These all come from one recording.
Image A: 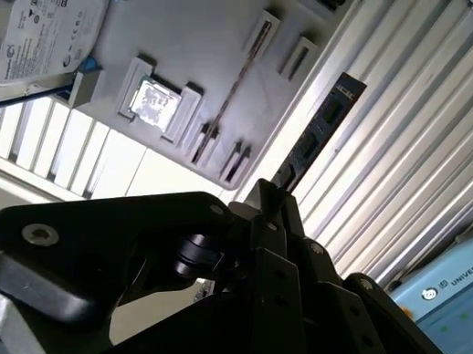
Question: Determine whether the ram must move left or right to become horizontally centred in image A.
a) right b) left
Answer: b) left

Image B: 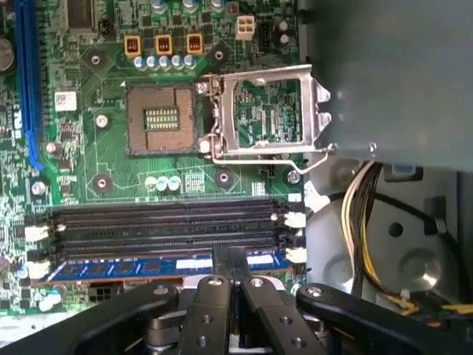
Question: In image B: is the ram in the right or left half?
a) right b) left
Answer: b) left

